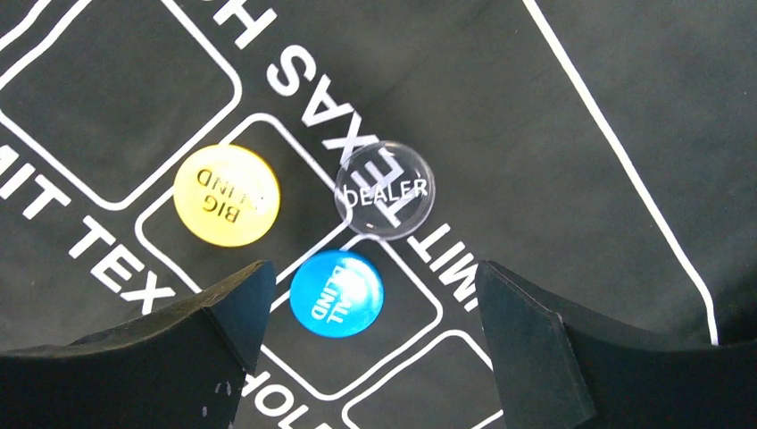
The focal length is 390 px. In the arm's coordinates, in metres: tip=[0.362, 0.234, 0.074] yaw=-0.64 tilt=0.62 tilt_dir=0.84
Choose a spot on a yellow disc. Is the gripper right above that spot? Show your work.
Yellow disc: pixel (227, 196)
Going straight down, the gripper lands at: (367, 228)
Gap right in the image ≈ -0.069 m
Gap up in the image ≈ 0.020 m
Image right, in the arm's axes = (cos(yaw), sin(yaw)) = (cos(-0.64), sin(-0.64)) = (0.802, -0.597)
Image up, in the arm's axes = (-sin(yaw), cos(yaw)) = (0.597, 0.802)
Move = gap right × image right + gap up × image up = -0.069 × (0.802, -0.597) + 0.020 × (0.597, 0.802) = (-0.043, 0.057) m
New position = tip + move = (0.362, 0.234) + (-0.043, 0.057) = (0.319, 0.291) m
Distance to move = √((-0.043)² + 0.057²) = 0.071 m
Lined up (within 0.02 m)? 0.071 ≥ 0.02, so no
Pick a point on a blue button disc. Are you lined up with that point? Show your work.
Blue button disc: pixel (337, 286)
Going straight down, the gripper lands at: (367, 228)
Gap right in the image ≈ -0.016 m
Gap up in the image ≈ -0.031 m
Image right, in the arm's axes = (cos(yaw), sin(yaw)) = (cos(-0.64), sin(-0.64)) = (0.802, -0.597)
Image up, in the arm's axes = (-sin(yaw), cos(yaw)) = (0.597, 0.802)
Move = gap right × image right + gap up × image up = -0.016 × (0.802, -0.597) + (-0.031) × (0.597, 0.802) = (-0.031, -0.015) m
New position = tip + move = (0.362, 0.234) + (-0.031, -0.015) = (0.331, 0.219) m
Distance to move = √((-0.031)² + (-0.015)²) = 0.034 m
Lined up (within 0.02 m)? 0.034 ≥ 0.02, so no
